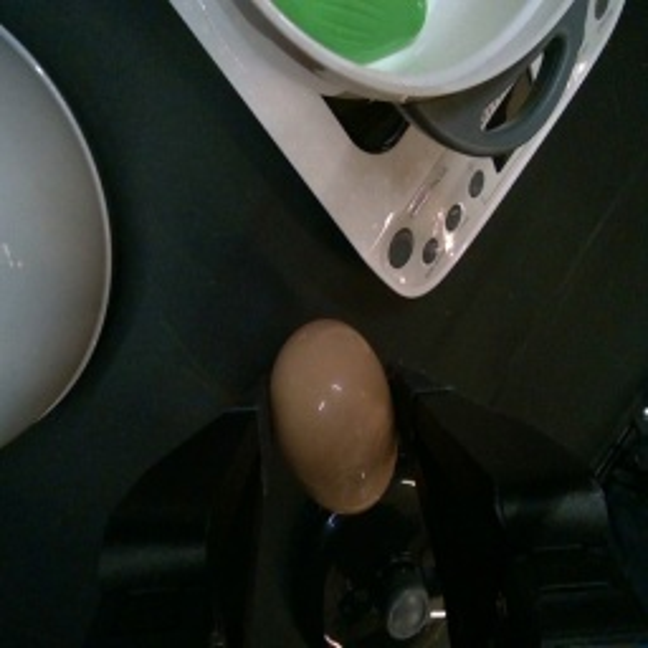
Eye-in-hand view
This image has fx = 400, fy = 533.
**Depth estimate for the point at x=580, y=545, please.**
About 72 millimetres

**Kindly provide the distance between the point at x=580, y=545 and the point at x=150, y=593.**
About 77 millimetres

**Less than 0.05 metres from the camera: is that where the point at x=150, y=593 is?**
No

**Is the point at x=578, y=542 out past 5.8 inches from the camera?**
No

